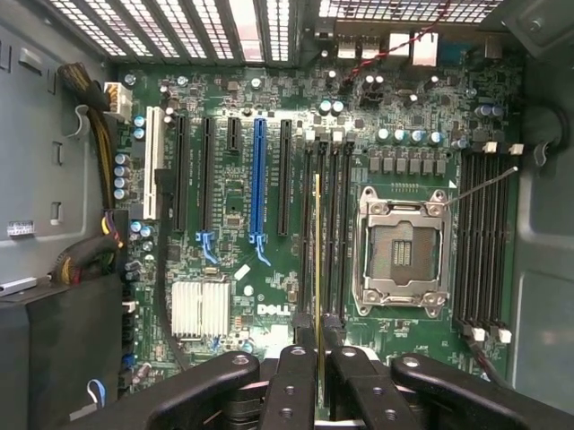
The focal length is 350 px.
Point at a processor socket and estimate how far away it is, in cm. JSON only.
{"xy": [401, 241], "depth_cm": 28.2}
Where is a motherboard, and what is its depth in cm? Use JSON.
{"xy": [280, 157], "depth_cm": 28.1}
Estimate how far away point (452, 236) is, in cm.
28.4
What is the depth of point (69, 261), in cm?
21.5
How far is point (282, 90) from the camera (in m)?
0.282
